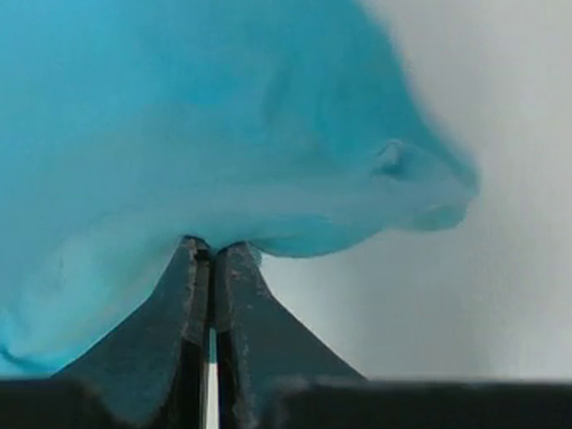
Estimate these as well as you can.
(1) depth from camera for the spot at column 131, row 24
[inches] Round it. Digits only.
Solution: 18
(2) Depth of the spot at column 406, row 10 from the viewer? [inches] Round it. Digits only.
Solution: 17
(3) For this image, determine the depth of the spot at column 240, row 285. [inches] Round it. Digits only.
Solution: 4
